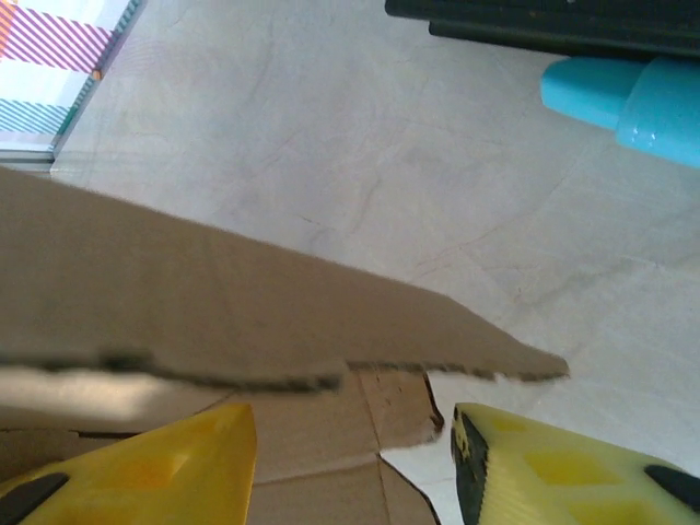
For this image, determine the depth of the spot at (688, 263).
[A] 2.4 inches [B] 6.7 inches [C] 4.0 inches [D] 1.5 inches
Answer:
[B]
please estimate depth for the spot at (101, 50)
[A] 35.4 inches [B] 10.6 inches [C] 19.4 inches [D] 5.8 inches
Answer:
[C]
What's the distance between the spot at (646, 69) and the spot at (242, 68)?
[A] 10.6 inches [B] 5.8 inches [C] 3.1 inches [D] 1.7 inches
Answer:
[A]
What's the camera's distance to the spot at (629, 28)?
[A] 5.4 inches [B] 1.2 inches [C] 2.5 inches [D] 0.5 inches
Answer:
[A]
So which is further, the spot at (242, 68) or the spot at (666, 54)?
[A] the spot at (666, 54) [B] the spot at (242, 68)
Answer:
[B]
